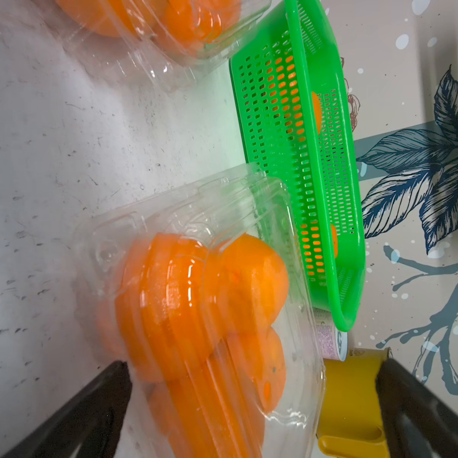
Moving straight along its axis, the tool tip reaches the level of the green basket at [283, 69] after twenty-four centimetres.
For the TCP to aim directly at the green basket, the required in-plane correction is three centimetres to the right and ten centimetres up.
